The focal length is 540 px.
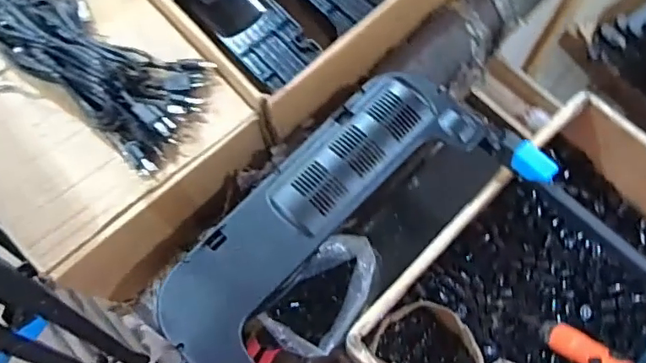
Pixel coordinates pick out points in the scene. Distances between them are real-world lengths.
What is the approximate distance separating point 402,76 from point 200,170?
1.587 feet

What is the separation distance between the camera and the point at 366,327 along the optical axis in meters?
0.692

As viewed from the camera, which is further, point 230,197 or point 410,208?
point 410,208

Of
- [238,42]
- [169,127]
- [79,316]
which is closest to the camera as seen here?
[169,127]

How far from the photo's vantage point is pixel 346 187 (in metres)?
0.699

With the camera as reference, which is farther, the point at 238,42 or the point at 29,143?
the point at 238,42

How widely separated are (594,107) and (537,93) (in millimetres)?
235

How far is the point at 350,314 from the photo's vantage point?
727mm

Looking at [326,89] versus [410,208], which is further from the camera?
[410,208]

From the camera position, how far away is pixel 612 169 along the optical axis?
0.854 meters

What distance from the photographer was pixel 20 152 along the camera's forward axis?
73.8 centimetres

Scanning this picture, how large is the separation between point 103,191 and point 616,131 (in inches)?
29.00

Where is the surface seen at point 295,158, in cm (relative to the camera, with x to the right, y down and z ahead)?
(-3.4, -2.8, 71.8)

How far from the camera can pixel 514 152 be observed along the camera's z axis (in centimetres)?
68.5

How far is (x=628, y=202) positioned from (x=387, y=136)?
18.14 inches

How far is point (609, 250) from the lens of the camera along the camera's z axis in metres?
0.675

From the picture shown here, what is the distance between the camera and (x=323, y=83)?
2.498 ft

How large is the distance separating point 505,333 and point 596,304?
146 millimetres

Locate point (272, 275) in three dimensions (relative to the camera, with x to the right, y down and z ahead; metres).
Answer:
(-0.061, 0.119, 0.668)

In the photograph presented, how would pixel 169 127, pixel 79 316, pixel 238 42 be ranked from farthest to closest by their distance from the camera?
pixel 238 42, pixel 79 316, pixel 169 127

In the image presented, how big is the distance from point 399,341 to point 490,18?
0.523m

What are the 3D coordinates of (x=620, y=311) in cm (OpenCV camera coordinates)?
(45.7, 20.0, 77.9)

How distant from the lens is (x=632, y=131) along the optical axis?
0.762 metres
